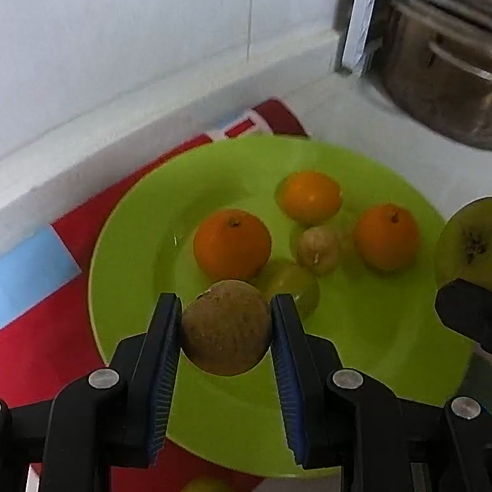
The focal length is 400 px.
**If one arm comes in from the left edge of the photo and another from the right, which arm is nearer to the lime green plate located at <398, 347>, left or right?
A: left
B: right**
B

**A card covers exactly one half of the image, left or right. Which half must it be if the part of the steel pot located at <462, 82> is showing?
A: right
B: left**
B

